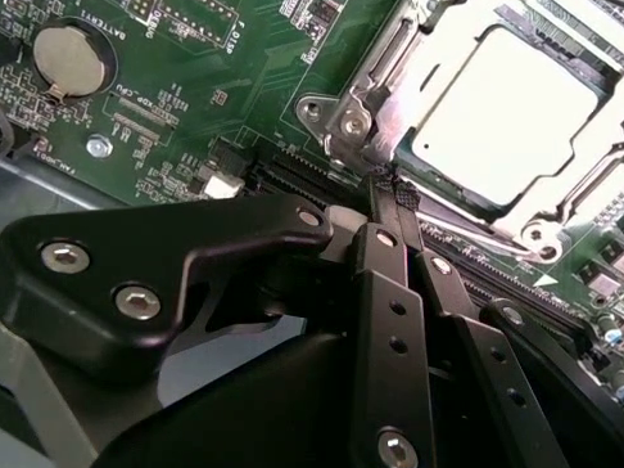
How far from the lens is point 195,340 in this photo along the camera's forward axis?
97 millimetres

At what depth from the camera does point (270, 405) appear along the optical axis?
2.82 inches

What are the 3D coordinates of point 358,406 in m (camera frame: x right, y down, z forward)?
(0.006, 0.023, 0.067)

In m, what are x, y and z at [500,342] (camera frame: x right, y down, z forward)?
(0.037, 0.021, 0.096)

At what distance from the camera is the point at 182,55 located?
14.9 centimetres

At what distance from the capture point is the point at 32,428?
7.9 centimetres

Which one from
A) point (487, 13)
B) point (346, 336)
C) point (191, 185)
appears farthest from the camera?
point (191, 185)

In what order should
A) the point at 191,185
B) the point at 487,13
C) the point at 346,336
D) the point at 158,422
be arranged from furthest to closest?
1. the point at 191,185
2. the point at 487,13
3. the point at 346,336
4. the point at 158,422

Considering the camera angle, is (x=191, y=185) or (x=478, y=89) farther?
(x=191, y=185)

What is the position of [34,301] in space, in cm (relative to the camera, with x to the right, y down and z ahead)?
(-3.6, 0.9, 6.8)

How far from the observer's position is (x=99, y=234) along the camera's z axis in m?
0.081

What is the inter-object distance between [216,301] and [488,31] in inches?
3.84

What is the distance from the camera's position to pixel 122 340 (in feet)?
0.220

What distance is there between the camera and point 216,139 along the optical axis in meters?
0.161

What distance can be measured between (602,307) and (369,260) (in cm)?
12.4

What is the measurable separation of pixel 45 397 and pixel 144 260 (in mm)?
23

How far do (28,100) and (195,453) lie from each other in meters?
0.141

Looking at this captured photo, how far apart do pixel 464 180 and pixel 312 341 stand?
86 mm

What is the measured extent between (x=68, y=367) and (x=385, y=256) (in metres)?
0.066

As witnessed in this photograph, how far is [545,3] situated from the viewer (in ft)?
0.421

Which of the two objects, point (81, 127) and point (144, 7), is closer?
point (144, 7)

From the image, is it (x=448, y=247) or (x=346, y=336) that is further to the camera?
(x=448, y=247)

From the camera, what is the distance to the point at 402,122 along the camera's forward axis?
5.69 inches
